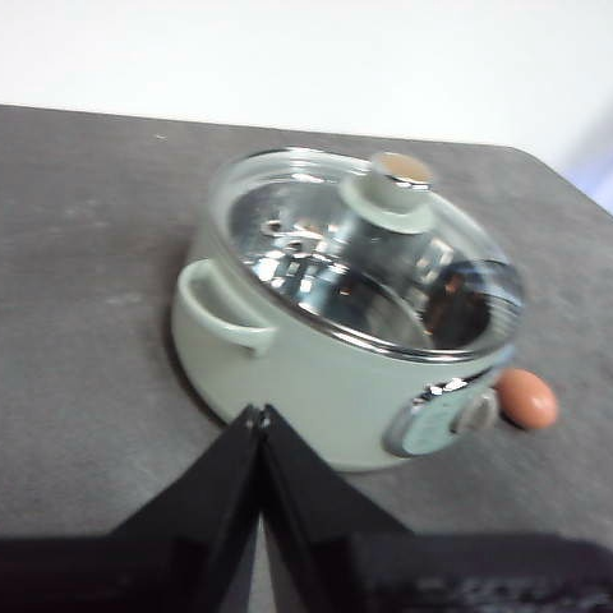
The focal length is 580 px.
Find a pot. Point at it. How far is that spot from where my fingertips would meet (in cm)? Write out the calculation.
Where the fingertips would meet: pixel (258, 424), depth: about 13.3 cm
Pot: pixel (326, 370), depth: about 34.1 cm
Forward = object depth - fingertip depth = 34.1 - 13.3 = 20.8 cm
Right of the fingertips: about 4.0 cm
Down from the fingertips: about 1.1 cm
Straight-line distance = sqrt(forward^2 + right^2 + down^2) = sqrt(20.8^2 + 4.0^2 + 1.1^2) = 21.2 cm
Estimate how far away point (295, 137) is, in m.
0.864
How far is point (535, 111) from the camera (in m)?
1.059
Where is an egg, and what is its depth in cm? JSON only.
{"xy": [530, 400], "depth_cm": 50.3}
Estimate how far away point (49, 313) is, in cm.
46.3
